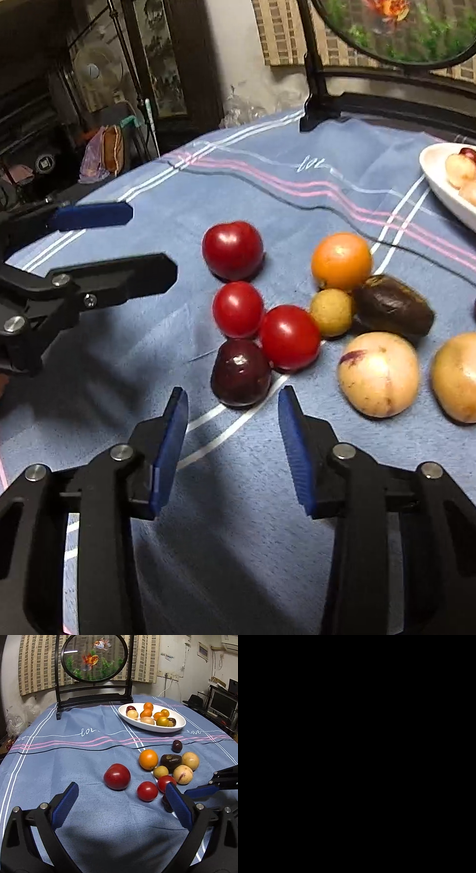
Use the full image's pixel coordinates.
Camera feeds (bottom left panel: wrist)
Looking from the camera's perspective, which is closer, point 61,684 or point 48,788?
point 48,788

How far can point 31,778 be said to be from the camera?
0.171 meters

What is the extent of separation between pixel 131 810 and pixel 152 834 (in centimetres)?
4.7

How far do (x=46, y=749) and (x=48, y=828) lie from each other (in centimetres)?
23.8

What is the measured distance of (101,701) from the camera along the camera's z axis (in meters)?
0.484

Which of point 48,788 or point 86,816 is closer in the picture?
point 86,816

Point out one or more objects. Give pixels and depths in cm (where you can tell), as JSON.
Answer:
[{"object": "monitor", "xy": [223, 703]}, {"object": "round goldfish screen", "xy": [94, 659], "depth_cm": 34.8}, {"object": "big red plum", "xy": [117, 776], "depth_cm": 16.0}, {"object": "white plate", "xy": [178, 727], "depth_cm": 29.3}]

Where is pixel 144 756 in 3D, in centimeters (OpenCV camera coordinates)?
(4.6, 0.6, 20.2)

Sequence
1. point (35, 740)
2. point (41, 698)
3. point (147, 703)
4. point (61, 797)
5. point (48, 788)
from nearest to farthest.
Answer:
point (61, 797) < point (48, 788) < point (35, 740) < point (147, 703) < point (41, 698)

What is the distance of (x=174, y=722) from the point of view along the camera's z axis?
13.70 inches

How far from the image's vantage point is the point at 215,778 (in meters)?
0.128

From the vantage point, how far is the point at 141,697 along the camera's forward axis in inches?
25.65

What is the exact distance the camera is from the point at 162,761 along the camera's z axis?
0.202 m

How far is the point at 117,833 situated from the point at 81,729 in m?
0.275

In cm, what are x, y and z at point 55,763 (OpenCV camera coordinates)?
(-13.1, 2.0, 20.7)

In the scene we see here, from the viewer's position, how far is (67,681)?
2.538 ft

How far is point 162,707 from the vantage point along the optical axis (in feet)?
1.490

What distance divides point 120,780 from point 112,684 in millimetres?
1120
